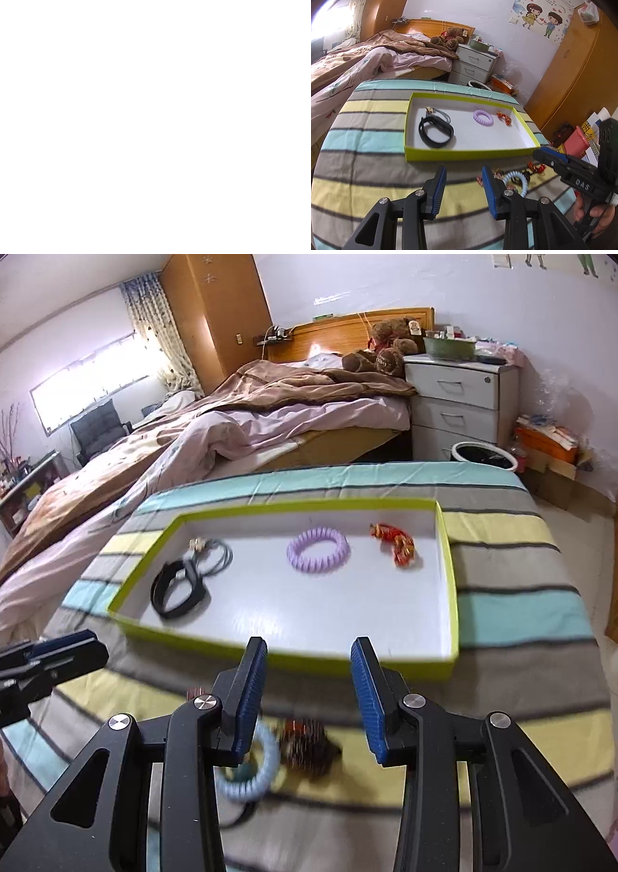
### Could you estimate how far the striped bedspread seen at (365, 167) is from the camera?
13 cm

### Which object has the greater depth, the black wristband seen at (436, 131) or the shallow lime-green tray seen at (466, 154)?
the black wristband

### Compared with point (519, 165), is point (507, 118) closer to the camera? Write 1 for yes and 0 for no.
0

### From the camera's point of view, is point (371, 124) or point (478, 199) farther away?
point (371, 124)

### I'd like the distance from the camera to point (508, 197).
7 cm

